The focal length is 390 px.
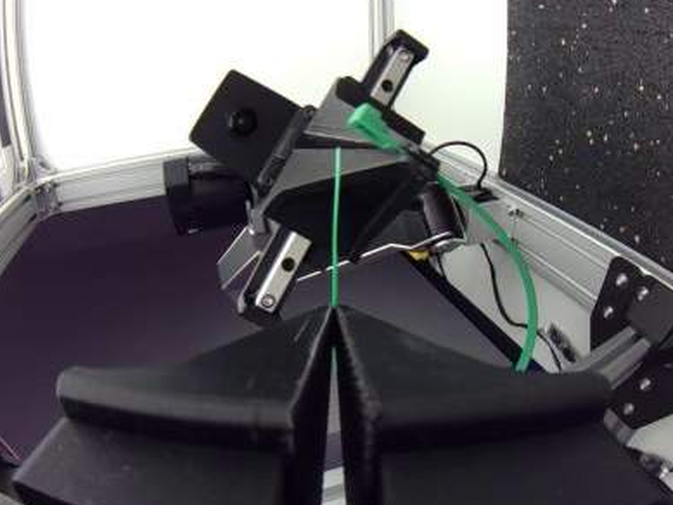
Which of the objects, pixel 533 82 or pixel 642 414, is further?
pixel 533 82

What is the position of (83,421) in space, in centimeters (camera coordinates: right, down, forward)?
(-3.1, 2.2, 3.8)

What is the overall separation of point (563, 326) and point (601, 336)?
0.360 feet

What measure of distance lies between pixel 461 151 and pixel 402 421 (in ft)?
2.012

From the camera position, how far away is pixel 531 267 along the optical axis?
1.461 feet

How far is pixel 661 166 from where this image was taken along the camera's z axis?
10.43 inches

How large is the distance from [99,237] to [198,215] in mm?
2921

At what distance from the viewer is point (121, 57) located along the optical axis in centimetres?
58.7

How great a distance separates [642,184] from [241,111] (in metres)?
0.361

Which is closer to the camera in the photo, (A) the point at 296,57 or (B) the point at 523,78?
(B) the point at 523,78

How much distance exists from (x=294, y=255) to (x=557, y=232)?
0.343 m

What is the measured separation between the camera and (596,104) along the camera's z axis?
321mm

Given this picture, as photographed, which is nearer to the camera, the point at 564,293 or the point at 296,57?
the point at 564,293

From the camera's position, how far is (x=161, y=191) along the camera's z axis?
702 millimetres

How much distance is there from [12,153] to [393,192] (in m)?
0.786

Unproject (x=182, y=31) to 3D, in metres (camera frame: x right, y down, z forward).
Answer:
(-0.289, -0.402, 0.606)

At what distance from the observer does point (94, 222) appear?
2.563m

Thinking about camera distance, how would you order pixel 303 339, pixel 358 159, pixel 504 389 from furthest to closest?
pixel 358 159, pixel 303 339, pixel 504 389

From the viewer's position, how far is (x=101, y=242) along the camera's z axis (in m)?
2.633

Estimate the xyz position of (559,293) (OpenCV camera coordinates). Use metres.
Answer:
(0.283, 0.058, 0.444)

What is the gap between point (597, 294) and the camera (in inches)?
13.95

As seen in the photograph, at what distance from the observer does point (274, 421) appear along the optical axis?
3.9 cm

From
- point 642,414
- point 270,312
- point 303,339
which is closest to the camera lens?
point 303,339
